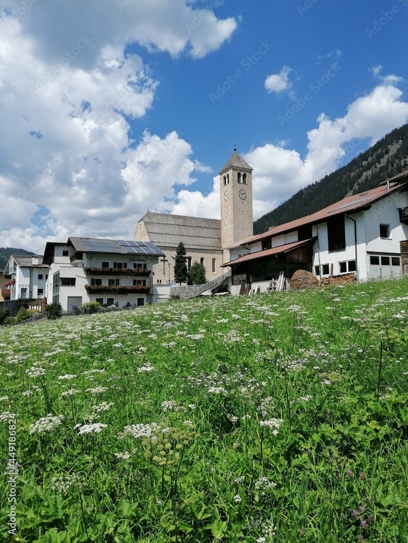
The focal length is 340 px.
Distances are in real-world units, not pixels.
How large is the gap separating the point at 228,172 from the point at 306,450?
262 ft

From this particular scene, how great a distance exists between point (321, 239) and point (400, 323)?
2704cm

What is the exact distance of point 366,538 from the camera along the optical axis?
266 centimetres

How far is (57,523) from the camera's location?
2.79 meters

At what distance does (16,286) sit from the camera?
7219 centimetres

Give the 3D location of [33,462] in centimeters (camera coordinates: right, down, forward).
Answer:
(-190, 214, 379)

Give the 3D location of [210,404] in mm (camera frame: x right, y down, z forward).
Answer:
(88, 1731, 4422)

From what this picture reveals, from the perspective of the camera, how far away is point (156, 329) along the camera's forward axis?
8703 mm

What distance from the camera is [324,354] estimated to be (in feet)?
16.9

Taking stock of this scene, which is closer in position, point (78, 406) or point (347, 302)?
point (78, 406)

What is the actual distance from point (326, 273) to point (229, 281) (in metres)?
15.8

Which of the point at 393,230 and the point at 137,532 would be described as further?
the point at 393,230

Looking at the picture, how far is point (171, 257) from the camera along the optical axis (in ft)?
252

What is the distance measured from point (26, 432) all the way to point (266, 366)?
3458 millimetres

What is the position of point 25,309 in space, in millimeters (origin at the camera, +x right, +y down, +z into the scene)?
(-21348, 4582, 40594)

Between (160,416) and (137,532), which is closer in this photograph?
(137,532)

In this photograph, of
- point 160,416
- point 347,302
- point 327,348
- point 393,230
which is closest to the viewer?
point 160,416

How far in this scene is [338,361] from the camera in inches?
202

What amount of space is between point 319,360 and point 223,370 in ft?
5.05

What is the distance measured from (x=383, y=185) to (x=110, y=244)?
3551 cm

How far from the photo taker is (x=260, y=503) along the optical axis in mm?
2973

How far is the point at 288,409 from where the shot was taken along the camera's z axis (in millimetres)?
3674

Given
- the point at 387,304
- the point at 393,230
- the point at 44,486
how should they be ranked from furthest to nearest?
the point at 393,230
the point at 387,304
the point at 44,486
